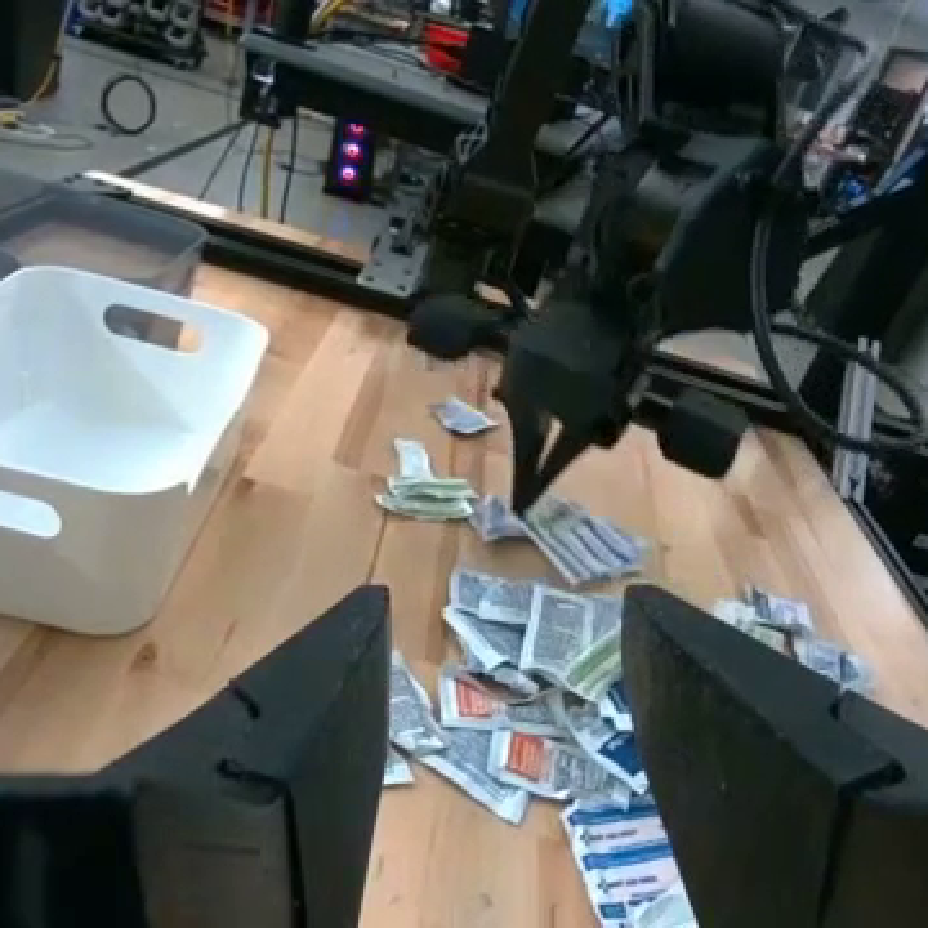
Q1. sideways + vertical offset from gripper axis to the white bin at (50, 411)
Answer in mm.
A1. Left by 214 mm, then down by 64 mm.

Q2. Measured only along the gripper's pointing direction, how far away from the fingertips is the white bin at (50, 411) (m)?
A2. 0.330 m.

